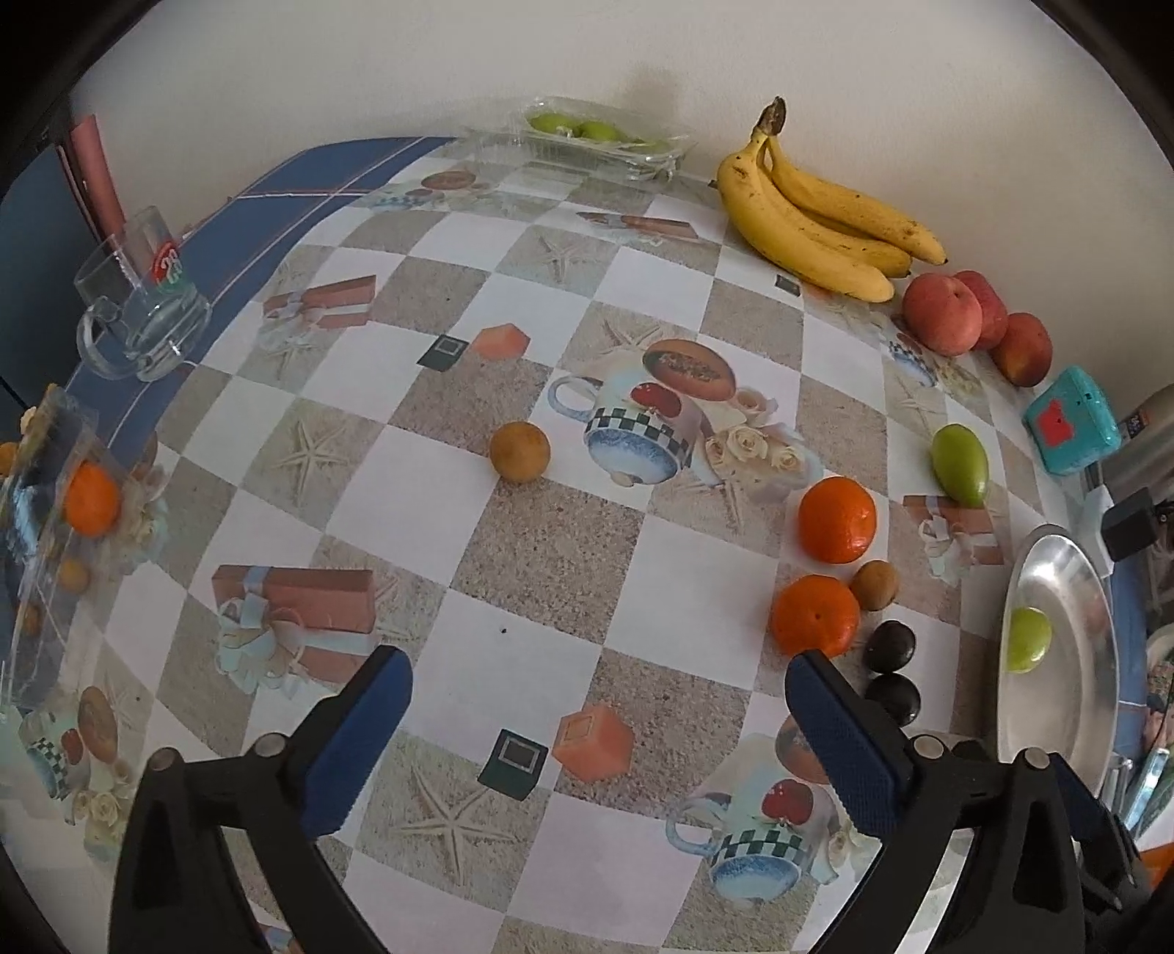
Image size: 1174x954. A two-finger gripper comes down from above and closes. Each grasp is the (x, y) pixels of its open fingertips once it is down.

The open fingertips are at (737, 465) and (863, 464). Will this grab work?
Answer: No

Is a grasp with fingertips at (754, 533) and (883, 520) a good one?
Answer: Yes

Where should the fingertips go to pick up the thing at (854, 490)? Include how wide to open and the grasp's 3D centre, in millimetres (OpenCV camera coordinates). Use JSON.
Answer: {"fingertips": [[792, 478], [858, 583]], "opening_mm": 61, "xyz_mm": [112, 6, 198]}

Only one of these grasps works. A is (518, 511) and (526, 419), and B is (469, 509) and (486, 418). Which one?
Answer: A

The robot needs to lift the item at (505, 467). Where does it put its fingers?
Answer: [[467, 468], [573, 457]]

